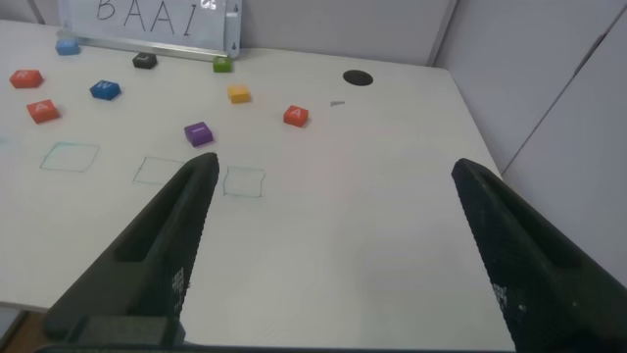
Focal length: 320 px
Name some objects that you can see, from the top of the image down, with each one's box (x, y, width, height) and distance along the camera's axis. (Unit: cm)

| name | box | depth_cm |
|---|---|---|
| small whiteboard | [59, 0, 183, 60] | 59.3 |
| blue cube | [56, 39, 24, 17] | 57.1 |
| black cube | [132, 53, 26, 17] | 56.4 |
| green cube | [213, 57, 19, 16] | 57.6 |
| red cube | [10, 70, 33, 18] | 49.2 |
| blue cube | [90, 80, 31, 20] | 49.2 |
| yellow cube | [227, 85, 24, 19] | 51.5 |
| red cube | [26, 100, 34, 24] | 44.2 |
| red cube | [283, 105, 26, 22] | 49.0 |
| purple cube | [184, 123, 30, 24] | 44.0 |

